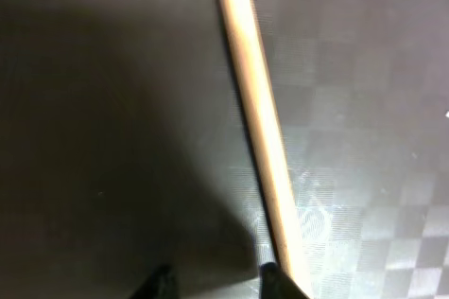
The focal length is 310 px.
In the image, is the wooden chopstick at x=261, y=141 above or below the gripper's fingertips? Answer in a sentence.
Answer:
In the image, the wooden chopstick at x=261, y=141 is above the gripper's fingertips.
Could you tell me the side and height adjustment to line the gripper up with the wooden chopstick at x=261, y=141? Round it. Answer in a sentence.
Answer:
The horizontal and vertical correction to target the wooden chopstick at x=261, y=141 is 0.01 m to the right and 0.04 m up.
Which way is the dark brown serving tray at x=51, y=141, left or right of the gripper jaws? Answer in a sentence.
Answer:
To reach the dark brown serving tray at x=51, y=141, the hand has to go left.
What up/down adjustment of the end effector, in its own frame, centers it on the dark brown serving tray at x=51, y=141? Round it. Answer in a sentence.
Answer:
Aligning the fingers with the dark brown serving tray at x=51, y=141, as seen in the wrist camera, takes a vertical move of 0.04 m up.
